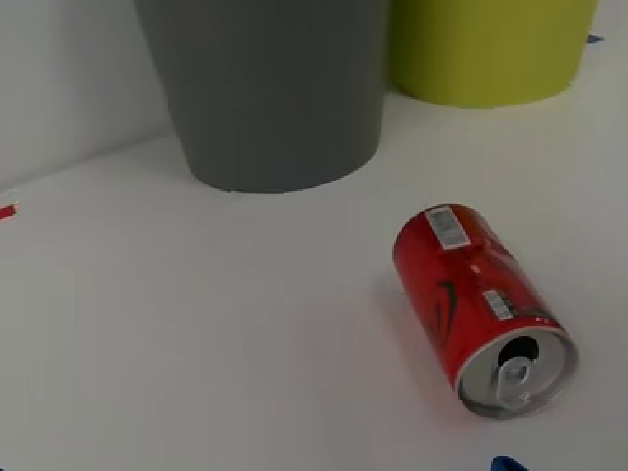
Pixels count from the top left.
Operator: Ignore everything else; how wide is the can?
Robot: 5.0 centimeters
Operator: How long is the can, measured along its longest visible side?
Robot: 11.2 centimeters
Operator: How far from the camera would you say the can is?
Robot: 27.3 centimeters
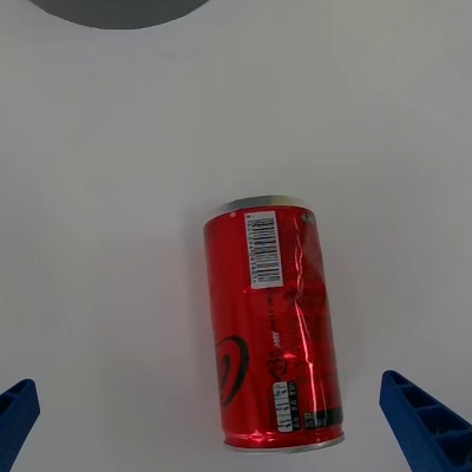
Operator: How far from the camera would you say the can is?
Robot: 18.8 centimeters
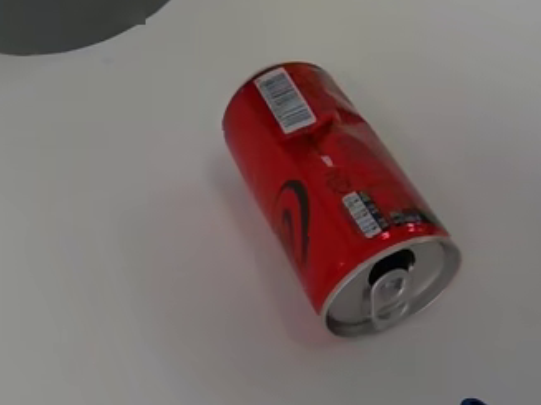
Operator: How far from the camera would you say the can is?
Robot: 22.0 centimeters
